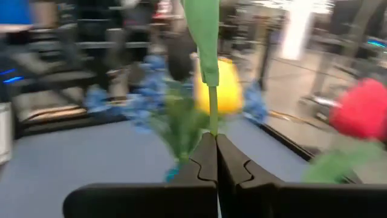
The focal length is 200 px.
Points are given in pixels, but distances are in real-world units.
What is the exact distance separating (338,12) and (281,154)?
3.041m

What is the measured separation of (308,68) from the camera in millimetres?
3193

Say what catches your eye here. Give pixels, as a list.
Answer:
- thin green stem (212,112)

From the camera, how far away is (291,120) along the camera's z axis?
9.187 ft

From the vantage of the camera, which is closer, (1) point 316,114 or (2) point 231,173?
(2) point 231,173

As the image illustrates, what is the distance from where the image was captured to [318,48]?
114.72 inches

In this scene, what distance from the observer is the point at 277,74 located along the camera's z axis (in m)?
3.665

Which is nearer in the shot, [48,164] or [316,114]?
[48,164]

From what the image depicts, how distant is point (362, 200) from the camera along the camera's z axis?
0.034 metres

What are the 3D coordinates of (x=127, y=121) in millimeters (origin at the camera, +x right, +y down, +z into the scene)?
(-249, 44, 696)

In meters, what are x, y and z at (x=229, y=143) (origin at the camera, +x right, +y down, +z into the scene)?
(0.015, 0.016, 0.090)

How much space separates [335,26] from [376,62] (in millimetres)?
701

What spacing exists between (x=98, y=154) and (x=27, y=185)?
0.153 metres

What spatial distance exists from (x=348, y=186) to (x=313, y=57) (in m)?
3.654

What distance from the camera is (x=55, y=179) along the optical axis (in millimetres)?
440

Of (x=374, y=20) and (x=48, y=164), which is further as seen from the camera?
(x=374, y=20)

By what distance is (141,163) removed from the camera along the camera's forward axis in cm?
50.8

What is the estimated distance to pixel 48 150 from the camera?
52.5 cm
